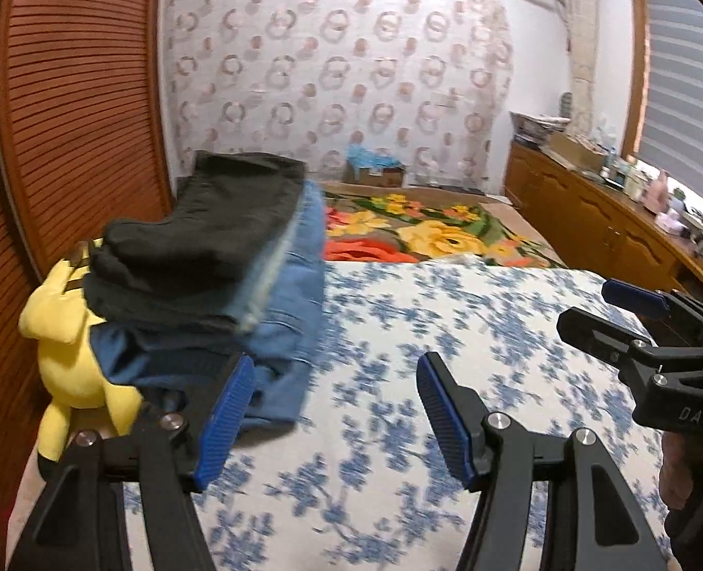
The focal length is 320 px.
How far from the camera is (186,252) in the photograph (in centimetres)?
16.9

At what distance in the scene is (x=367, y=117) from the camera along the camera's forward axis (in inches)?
72.28

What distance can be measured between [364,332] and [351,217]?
2.989 ft

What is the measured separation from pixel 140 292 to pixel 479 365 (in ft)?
1.033

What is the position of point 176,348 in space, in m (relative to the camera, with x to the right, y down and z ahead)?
(-0.124, 0.046, 0.199)

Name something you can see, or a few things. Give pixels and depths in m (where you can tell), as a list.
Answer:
- bed (391, 356): 0.312 m
- wooden cabinet (597, 222): 1.239 m
- slatted wooden wardrobe door (56, 140)
- yellow plush toy (66, 346)

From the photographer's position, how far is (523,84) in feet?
5.525

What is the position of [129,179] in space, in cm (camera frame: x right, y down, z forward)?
(-71.9, -34.1, 80.6)

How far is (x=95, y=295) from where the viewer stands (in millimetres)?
194

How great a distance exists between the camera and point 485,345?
0.329 m

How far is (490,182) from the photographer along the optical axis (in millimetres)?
2133

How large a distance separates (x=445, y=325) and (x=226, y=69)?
2027 mm

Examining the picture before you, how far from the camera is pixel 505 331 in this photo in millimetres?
347

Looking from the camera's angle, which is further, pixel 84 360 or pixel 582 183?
pixel 582 183

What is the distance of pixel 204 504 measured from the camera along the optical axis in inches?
6.96

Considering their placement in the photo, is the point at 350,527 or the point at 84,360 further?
the point at 84,360

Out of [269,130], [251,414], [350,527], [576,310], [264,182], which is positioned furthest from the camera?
[269,130]

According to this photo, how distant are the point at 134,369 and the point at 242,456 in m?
0.108
